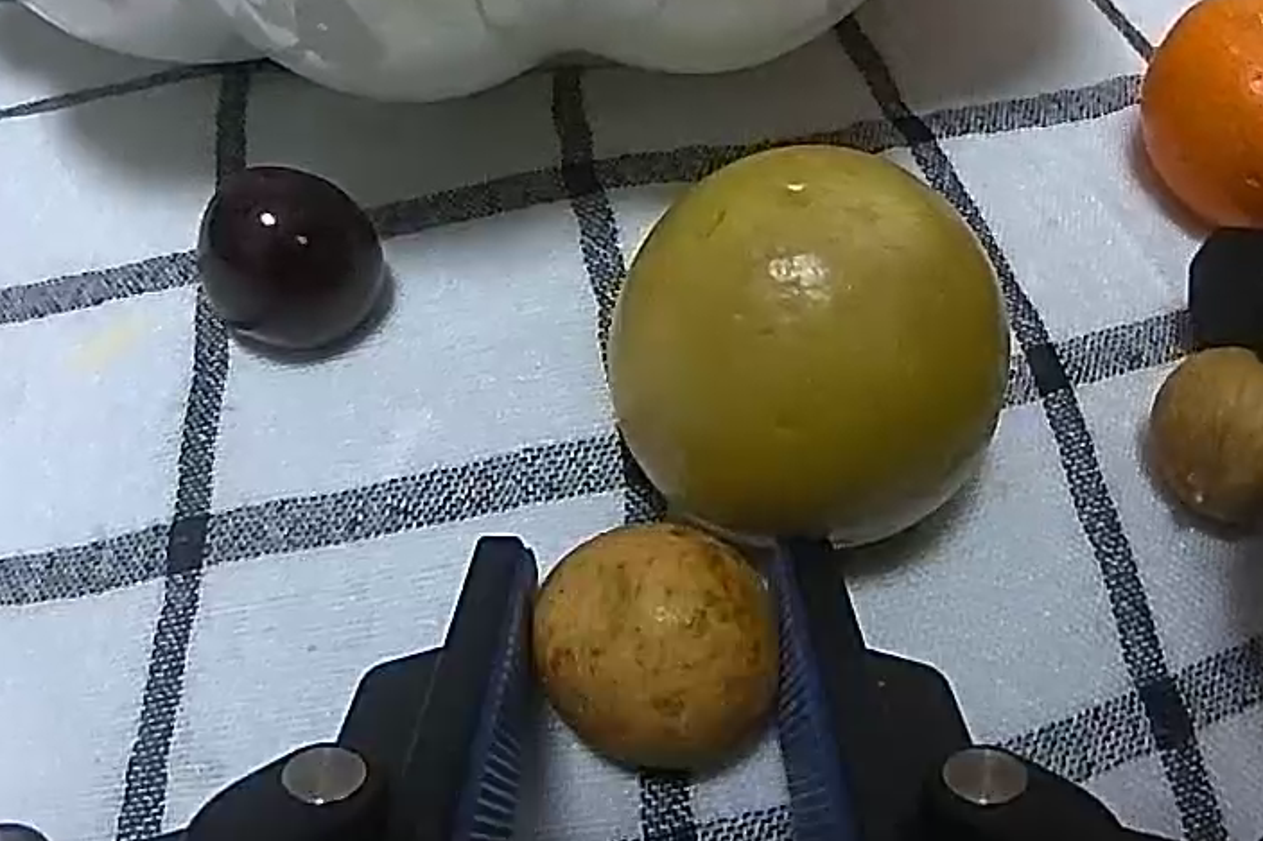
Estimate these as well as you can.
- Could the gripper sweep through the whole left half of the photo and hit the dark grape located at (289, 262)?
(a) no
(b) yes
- b
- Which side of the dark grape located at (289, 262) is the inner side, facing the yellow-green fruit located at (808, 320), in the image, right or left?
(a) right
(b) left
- a
